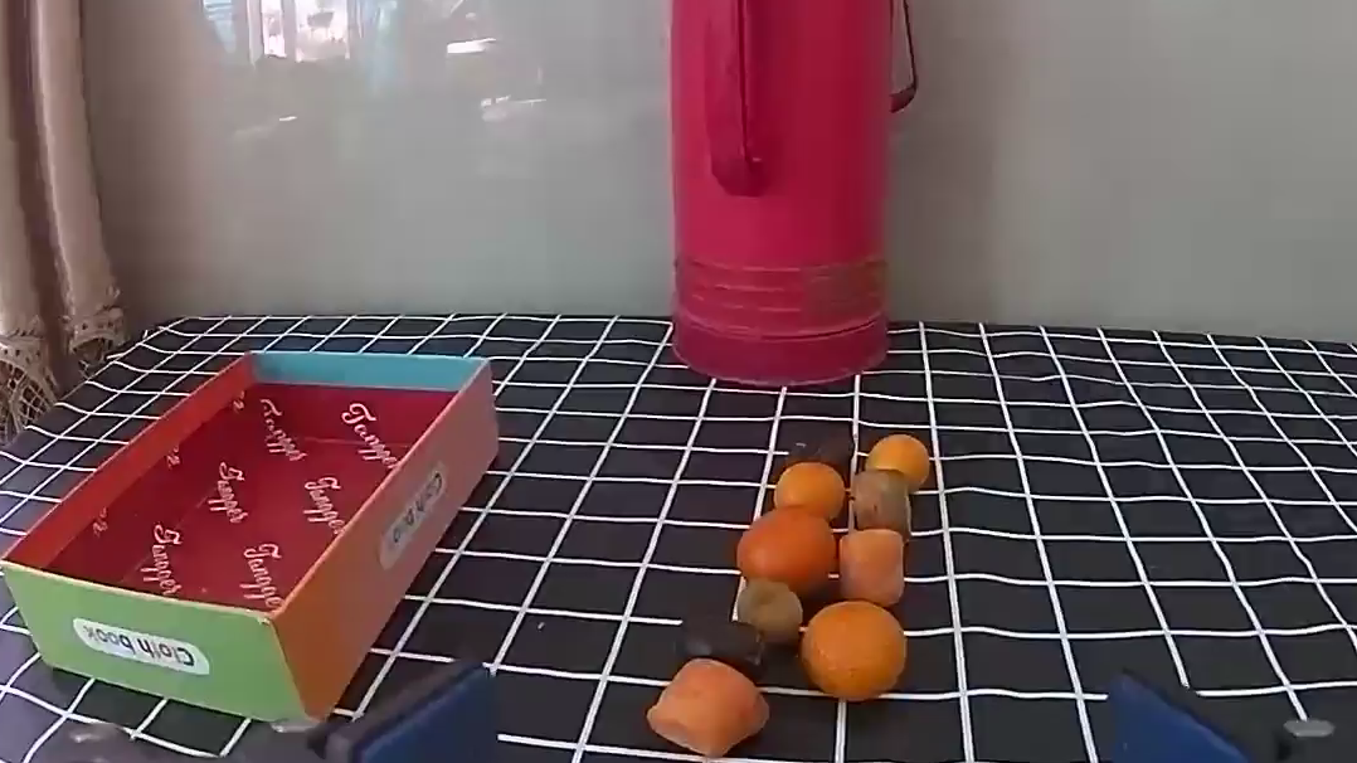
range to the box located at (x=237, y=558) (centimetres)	39.2
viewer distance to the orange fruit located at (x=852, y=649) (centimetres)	32.5
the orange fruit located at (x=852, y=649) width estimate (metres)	0.037
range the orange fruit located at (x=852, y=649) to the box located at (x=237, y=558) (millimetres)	300
